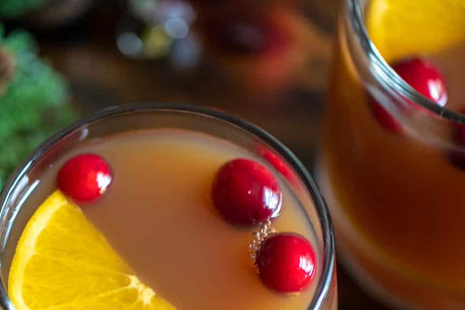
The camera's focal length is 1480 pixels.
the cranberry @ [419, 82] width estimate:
1.7 centimeters
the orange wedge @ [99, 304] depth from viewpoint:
36.1 centimeters
